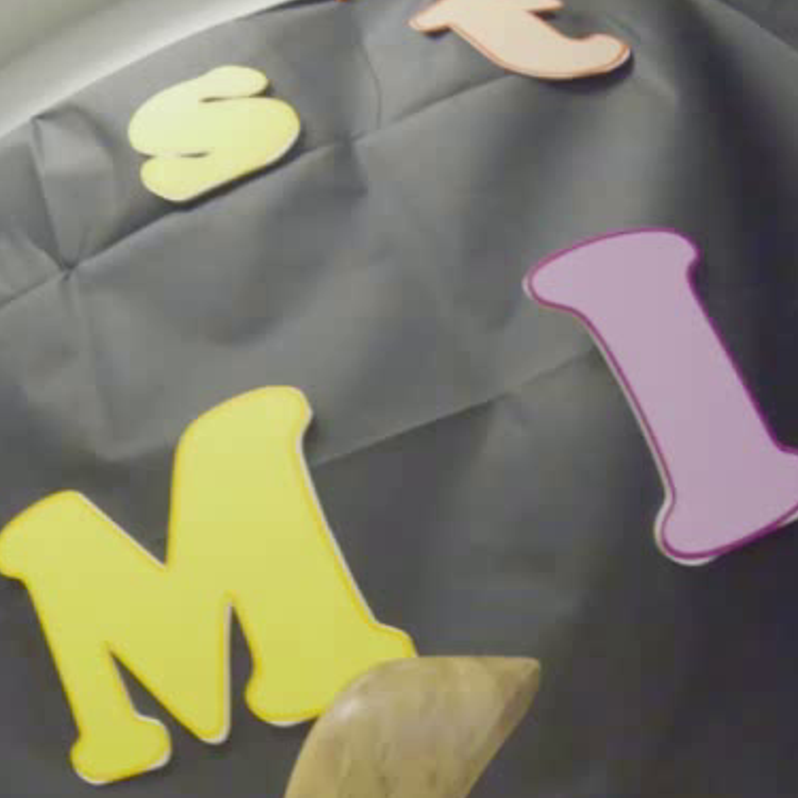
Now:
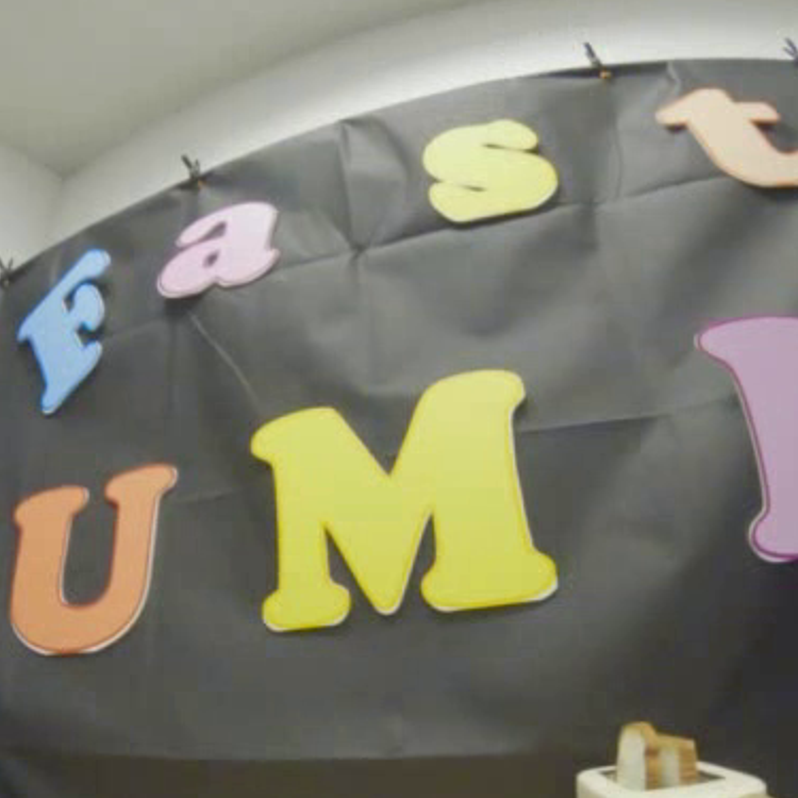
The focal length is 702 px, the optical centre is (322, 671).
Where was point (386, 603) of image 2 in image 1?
[211, 729]
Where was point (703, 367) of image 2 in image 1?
[542, 320]
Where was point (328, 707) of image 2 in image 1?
out of view
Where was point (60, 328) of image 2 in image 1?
out of view
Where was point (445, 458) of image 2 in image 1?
[229, 526]
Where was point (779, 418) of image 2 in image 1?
[658, 367]
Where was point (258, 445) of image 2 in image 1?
[2, 559]
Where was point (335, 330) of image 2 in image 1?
[56, 383]
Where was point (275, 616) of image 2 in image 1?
[89, 767]
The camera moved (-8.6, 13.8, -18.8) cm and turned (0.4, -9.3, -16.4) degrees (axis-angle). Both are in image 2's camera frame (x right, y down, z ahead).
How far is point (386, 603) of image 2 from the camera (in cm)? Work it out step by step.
In image 1: (211, 729)
Lens distortion: too large to triangulate
Depth by eye ≈ 81.5 cm
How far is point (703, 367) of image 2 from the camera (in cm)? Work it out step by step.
In image 1: (542, 320)
Lens distortion: too large to triangulate
Depth by eye ≈ 64.5 cm
